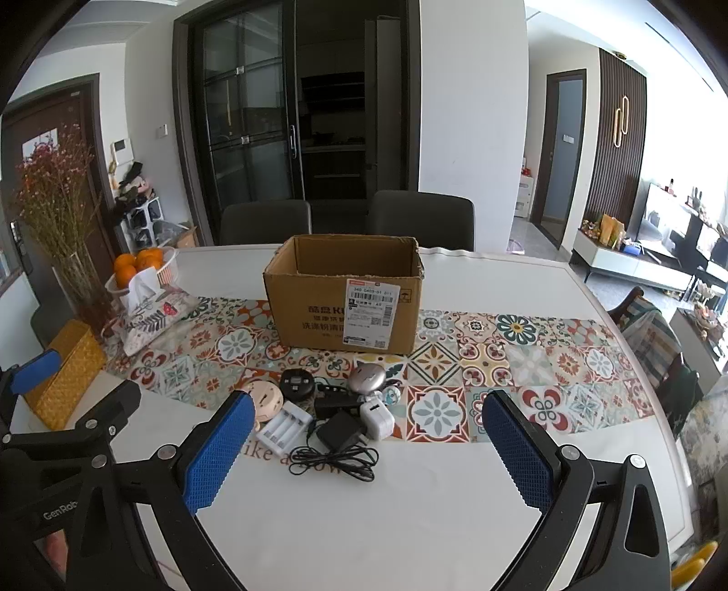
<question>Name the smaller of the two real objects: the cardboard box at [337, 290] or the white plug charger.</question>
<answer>The white plug charger.</answer>
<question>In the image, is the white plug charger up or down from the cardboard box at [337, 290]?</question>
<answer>Down.</answer>
